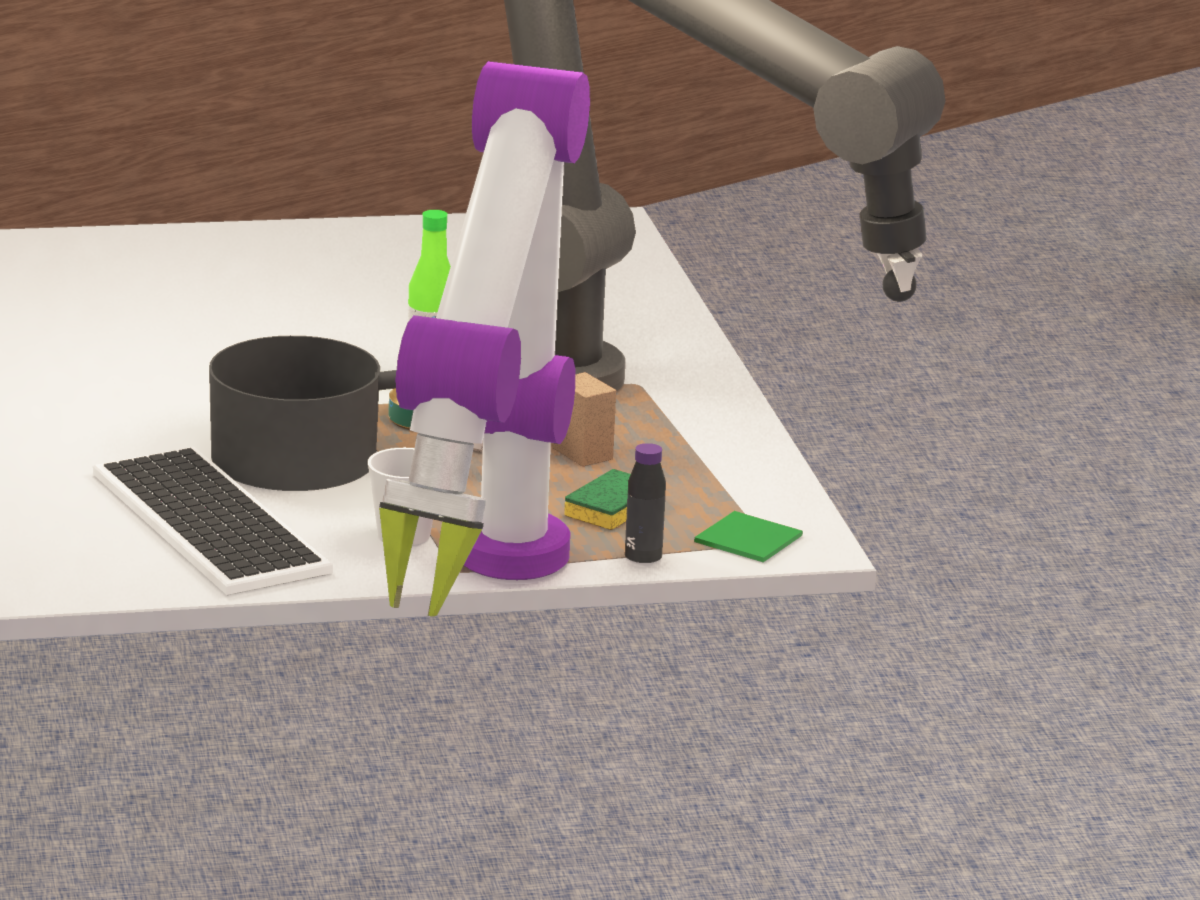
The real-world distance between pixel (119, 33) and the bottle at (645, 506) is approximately 2.98 m.
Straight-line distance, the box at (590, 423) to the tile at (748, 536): 0.27 m.
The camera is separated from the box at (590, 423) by 4.63 m.
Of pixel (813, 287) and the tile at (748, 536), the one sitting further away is pixel (813, 287).
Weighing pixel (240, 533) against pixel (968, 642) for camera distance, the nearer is pixel (240, 533).
